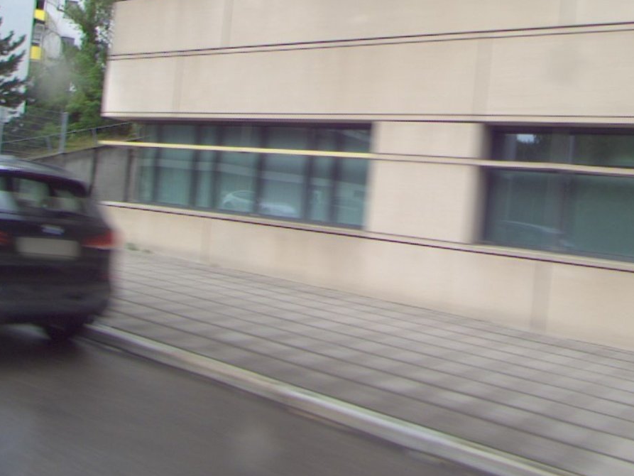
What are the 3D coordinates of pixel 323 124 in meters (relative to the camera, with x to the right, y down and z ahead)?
(0.12, -1.82, 11.70)

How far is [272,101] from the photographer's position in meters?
12.4

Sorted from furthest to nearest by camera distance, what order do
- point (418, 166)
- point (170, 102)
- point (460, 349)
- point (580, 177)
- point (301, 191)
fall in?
1. point (170, 102)
2. point (301, 191)
3. point (418, 166)
4. point (580, 177)
5. point (460, 349)

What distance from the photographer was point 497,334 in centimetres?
940

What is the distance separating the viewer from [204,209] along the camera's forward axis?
47.6 ft

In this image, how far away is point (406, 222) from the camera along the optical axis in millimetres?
10611

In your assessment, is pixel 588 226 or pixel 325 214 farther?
pixel 325 214

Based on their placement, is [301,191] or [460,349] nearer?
[460,349]

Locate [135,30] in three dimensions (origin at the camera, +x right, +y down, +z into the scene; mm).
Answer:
(-3737, -4144, 14933)

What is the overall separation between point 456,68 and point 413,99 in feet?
2.75

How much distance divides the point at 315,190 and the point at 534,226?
4.25 metres

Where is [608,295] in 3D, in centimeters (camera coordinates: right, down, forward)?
(373, 72, 867)

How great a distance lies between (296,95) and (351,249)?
2.82 meters

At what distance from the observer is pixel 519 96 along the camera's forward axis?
9.49 metres

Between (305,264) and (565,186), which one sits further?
(305,264)

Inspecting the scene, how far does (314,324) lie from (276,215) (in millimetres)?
4660

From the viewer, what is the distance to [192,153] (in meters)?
13.7

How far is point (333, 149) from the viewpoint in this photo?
12241mm

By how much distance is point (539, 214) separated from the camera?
9.87 metres

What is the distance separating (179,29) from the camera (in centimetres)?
1408

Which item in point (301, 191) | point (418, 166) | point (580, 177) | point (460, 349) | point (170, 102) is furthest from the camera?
point (170, 102)

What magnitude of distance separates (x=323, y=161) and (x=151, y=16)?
218 inches

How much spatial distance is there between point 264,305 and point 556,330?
402cm
